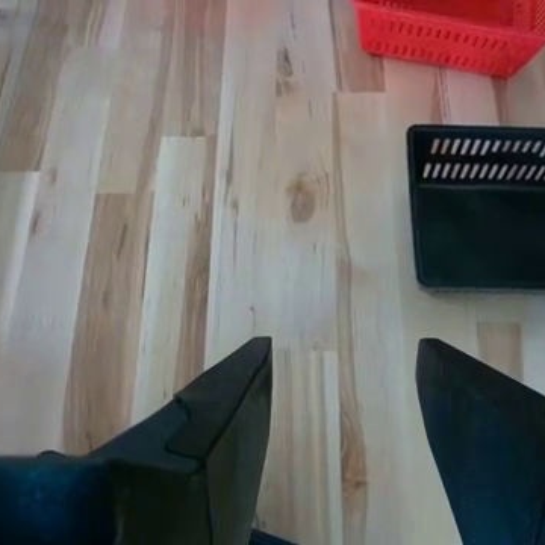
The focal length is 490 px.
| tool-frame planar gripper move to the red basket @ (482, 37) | right 12 centimeters, up 10 centimeters |
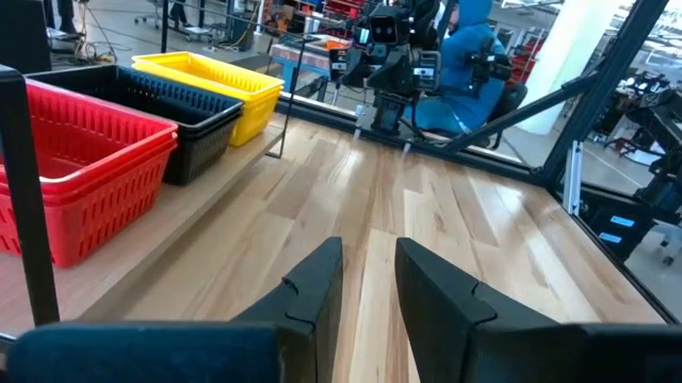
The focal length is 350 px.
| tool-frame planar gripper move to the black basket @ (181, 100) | left 19 centimeters, up 2 centimeters |
